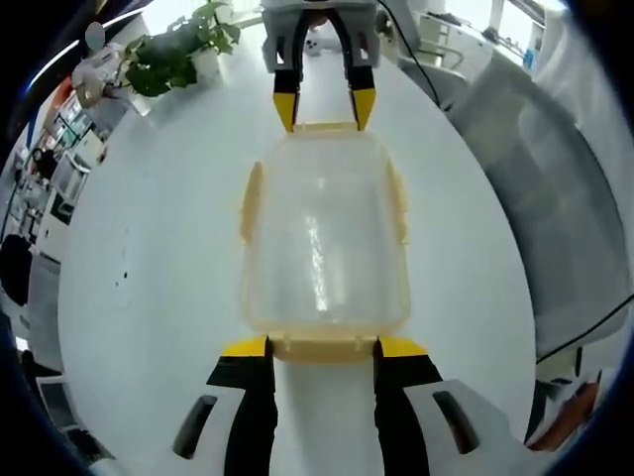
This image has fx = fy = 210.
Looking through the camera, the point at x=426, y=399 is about 4.8 cm away.
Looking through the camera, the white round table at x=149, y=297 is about 21.1 cm away.
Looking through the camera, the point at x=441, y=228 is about 21.5 cm away.
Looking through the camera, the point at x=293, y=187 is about 21.3 cm away.
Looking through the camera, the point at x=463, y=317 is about 17.6 cm away.
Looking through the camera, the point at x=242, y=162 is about 27.6 cm away.
